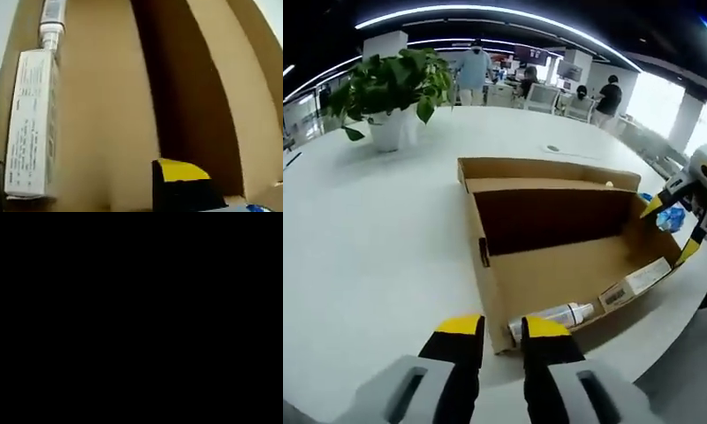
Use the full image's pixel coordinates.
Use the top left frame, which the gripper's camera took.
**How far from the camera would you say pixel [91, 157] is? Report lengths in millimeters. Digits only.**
200

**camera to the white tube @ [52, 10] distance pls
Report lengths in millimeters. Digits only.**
231

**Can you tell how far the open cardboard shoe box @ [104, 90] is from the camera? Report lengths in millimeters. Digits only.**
230

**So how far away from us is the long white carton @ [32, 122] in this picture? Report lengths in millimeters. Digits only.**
141

